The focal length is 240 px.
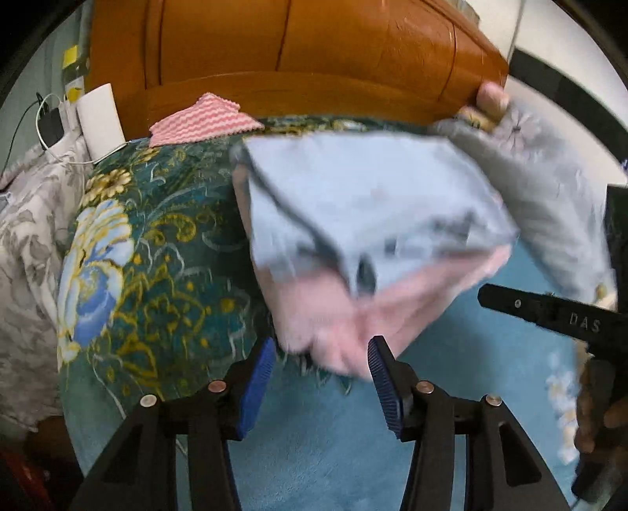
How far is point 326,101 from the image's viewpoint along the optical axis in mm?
502

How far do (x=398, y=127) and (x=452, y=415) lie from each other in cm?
72.9

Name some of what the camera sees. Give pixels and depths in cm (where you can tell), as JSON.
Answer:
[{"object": "pink cloth", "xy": [365, 315]}, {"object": "folded blue cloth", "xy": [365, 204]}, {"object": "bed", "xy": [149, 252], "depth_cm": 19.6}]

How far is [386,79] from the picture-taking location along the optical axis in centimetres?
49.5

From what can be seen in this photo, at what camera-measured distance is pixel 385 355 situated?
95mm

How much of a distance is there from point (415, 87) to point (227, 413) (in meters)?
0.85

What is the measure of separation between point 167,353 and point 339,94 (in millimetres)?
648

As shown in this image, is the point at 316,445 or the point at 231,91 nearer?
the point at 316,445

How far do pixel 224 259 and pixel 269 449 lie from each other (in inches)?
6.46

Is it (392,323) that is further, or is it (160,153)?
(160,153)

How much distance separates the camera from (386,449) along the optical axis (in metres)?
0.14

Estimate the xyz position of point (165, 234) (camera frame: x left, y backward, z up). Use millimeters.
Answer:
(158, -212, 39)

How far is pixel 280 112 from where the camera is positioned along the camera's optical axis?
0.48 metres

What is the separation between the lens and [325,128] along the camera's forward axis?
17.73 inches

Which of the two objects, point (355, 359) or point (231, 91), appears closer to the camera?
point (355, 359)

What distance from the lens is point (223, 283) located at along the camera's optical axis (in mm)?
196

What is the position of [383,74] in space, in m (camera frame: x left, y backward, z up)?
(-0.178, -0.477, 0.544)

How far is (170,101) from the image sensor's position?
32.6cm
